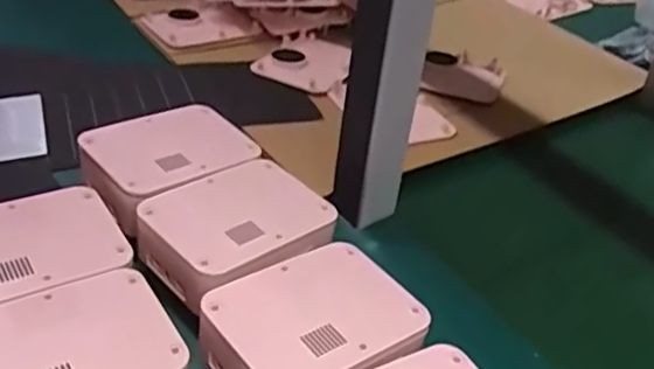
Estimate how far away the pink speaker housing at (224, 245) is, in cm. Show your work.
Edges: (150, 268), (304, 184)
Actual size ≈ 13.3 cm
Size in the image = √((304 − 150)² + (268 − 184)²) = 175 px
Focal length ≈ 690 px
Distance from the camera = focal length × actual size / size in the image = 690 × 13.3 / 175 = 52.4 cm
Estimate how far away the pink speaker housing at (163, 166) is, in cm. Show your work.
Edges: (97, 191), (220, 114)
Actual size ≈ 12.4 cm
Size in the image = √((220 − 97)² + (191 − 114)²) = 145 px
Distance from the camera = focal length × actual size / size in the image = 690 × 12.4 / 145 = 59.0 cm
